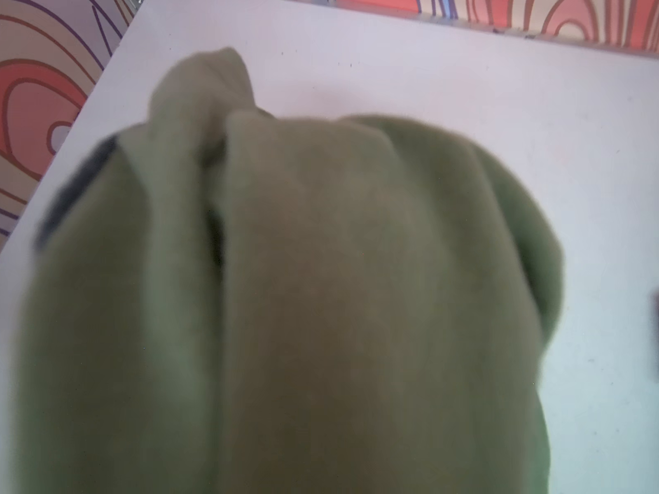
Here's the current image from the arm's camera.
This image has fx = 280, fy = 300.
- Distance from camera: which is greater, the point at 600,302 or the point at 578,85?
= point at 578,85
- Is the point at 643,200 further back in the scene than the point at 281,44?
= No
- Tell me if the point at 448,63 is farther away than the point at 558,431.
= Yes
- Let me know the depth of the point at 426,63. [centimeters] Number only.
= 25.2
